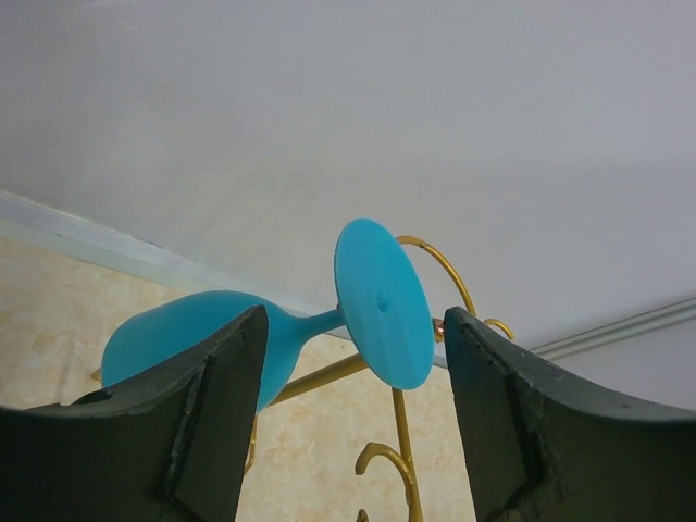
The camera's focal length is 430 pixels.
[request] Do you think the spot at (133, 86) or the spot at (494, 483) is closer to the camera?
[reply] spot at (494, 483)
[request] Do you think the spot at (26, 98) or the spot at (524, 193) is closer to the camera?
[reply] spot at (26, 98)
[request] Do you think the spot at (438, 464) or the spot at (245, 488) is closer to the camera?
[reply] spot at (245, 488)
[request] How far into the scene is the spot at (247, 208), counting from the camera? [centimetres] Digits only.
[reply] 44.8
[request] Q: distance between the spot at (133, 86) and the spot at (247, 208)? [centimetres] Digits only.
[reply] 16.1
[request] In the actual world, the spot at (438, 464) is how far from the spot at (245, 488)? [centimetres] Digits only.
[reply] 38.3
